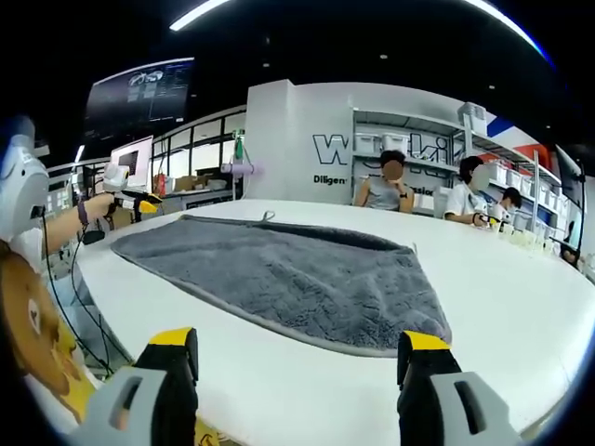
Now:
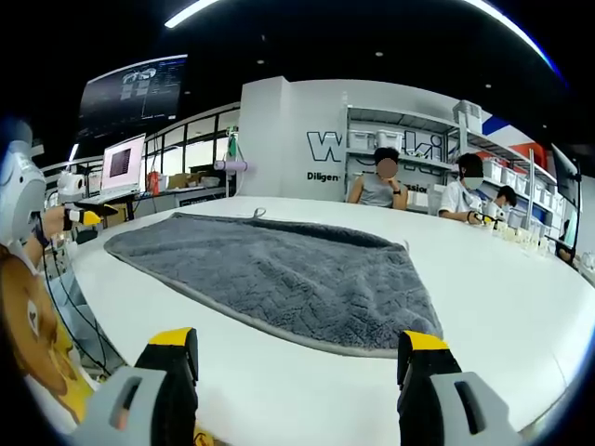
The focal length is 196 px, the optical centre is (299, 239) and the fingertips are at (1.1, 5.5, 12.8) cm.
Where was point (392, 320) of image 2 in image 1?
[403, 321]
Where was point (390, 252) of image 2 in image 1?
[398, 255]
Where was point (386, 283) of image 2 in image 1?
[396, 285]
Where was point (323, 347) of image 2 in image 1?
[335, 347]
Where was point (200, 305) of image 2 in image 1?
[211, 306]
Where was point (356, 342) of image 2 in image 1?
[369, 342]
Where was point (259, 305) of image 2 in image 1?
[272, 306]
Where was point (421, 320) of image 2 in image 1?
[431, 321]
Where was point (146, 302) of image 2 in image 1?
[155, 303]
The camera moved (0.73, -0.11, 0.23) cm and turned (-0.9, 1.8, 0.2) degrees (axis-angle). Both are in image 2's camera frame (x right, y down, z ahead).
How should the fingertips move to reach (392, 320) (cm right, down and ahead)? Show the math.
In image 1: (403, 321)
Lens distortion: too large to triangulate
Depth ~ 17.3 cm
Right of the camera ~ 9.6 cm
Down from the camera ~ 8.3 cm
From the fingertips = (right, down, depth) - fingertips = (9.6, 8.3, 17.3) - (1.1, 5.5, 12.8) = (8.5, 2.8, 4.5) cm
Between the fingers? no
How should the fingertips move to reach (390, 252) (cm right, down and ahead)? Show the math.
In image 1: (398, 255)
Lens distortion: small
Corrected for the turn = (398, 255) rotated by (0.9, -1.8, -0.2) degrees = (390, 251)
Parallax in y = 251 - 252 = -1 px, too small to triangulate
Depth ~ 34.2 cm
Right of the camera ~ 17.1 cm
Down from the camera ~ 2.4 cm
From the fingertips = (right, down, depth) - fingertips = (17.1, 2.4, 34.2) - (1.1, 5.5, 12.8) = (16.0, -3.1, 21.4) cm
Between the fingers? no
